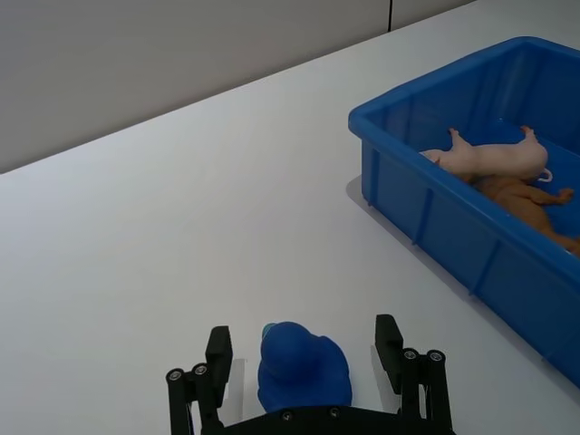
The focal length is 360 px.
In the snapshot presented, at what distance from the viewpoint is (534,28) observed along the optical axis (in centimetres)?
44.6

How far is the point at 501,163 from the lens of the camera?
0.243 metres

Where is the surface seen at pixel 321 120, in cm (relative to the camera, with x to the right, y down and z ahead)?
(3.0, -9.1, 35.7)

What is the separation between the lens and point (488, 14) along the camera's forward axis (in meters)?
0.493

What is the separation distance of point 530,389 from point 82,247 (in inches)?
11.87

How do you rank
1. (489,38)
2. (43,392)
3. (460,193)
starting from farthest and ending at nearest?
(489,38)
(43,392)
(460,193)

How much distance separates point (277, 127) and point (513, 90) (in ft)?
0.685

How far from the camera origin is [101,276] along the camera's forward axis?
9.88 inches

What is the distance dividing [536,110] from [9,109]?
18.54 inches

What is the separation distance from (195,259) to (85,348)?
85 millimetres

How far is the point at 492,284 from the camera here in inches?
7.61

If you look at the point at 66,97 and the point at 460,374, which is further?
the point at 66,97

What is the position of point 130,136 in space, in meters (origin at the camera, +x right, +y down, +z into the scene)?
(-0.167, -0.078, 0.368)

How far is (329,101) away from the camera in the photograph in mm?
378

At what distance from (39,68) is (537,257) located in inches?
16.31

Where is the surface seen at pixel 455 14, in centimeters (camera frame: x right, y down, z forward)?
(23.4, -28.1, 50.5)

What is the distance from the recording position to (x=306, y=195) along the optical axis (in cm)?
28.9

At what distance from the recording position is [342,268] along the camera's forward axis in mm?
240

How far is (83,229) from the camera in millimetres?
283

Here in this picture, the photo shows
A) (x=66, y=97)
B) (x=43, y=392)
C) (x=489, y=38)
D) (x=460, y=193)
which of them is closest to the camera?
(x=460, y=193)

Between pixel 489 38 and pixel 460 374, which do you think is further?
pixel 489 38

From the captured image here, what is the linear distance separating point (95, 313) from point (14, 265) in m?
0.089

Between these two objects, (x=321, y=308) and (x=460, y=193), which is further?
(x=321, y=308)
